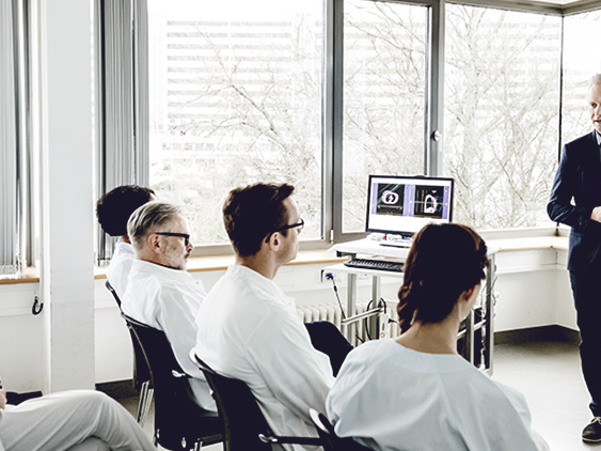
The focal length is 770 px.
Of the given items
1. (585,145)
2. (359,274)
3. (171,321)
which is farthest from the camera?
(359,274)

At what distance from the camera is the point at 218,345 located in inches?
84.9

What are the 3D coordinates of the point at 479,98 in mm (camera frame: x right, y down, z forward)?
(1337, -943, 5614)

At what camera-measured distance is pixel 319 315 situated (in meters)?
4.83

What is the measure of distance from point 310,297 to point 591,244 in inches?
75.2

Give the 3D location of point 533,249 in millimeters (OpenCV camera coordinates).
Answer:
(1676, 173, 5389)

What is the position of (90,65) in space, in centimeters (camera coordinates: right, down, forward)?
(-97, -75, 369)

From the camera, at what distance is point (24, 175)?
163 inches

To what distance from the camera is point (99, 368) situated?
4382 mm

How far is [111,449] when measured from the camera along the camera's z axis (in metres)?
2.71

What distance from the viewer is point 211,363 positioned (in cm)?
217

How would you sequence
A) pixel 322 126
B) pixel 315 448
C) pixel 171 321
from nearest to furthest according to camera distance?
pixel 315 448 < pixel 171 321 < pixel 322 126

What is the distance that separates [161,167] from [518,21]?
9.73ft

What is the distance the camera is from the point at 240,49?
4.83 m

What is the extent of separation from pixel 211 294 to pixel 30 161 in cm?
220

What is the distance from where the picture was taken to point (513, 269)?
17.5 feet

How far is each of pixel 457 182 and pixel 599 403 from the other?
232 centimetres

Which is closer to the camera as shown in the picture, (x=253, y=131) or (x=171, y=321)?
(x=171, y=321)

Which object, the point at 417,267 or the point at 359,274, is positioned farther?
the point at 359,274

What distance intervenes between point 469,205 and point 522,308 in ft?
2.82

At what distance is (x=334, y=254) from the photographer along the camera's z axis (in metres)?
4.86

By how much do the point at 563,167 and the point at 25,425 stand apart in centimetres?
264

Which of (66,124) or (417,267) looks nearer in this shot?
(417,267)
